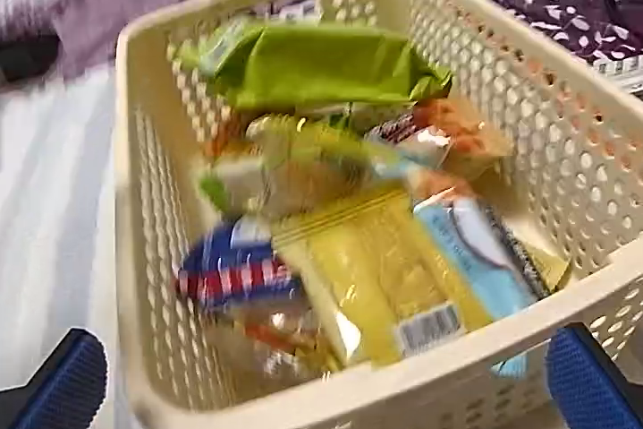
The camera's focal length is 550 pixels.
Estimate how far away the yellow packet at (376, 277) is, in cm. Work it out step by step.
Real span ~ 4.6 cm
Opposite edges: (317, 314), (434, 242)
Span in pixels = sqrt((434 - 317)**2 + (314 - 242)**2) = 137 px
Distance from the camera = focal length * real span / span in pixels = 550 * 4.6 / 137 = 18.5 cm
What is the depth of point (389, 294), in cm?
16.9
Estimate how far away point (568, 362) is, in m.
0.099
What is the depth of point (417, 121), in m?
0.281
